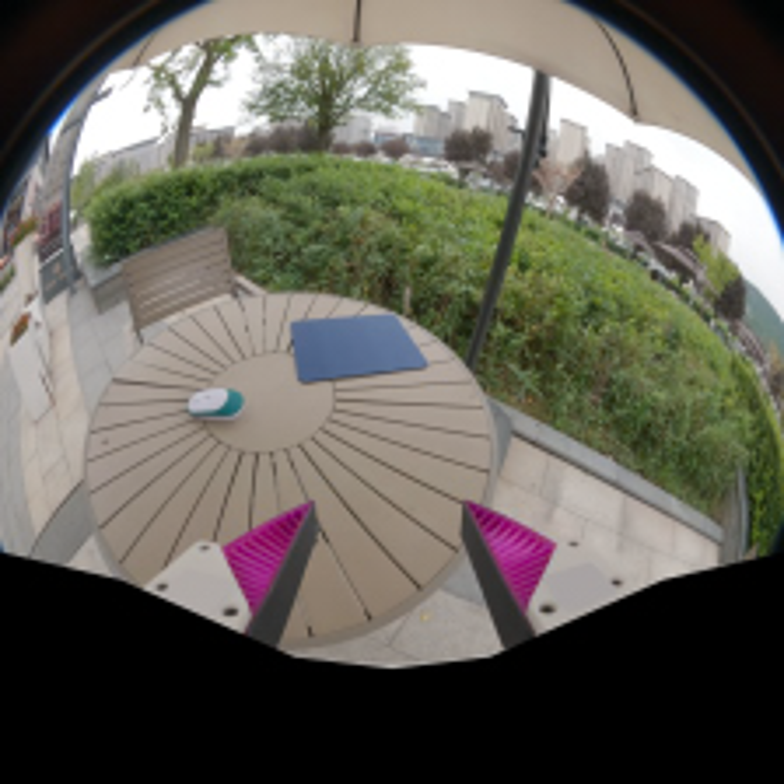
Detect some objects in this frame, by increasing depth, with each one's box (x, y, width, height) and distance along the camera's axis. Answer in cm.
- white and teal computer mouse: [189, 388, 56, 32], 41.9 cm
- blue mouse pad: [290, 315, 137, 67], 62.7 cm
- brown slatted chair: [122, 228, 140, 115], 83.9 cm

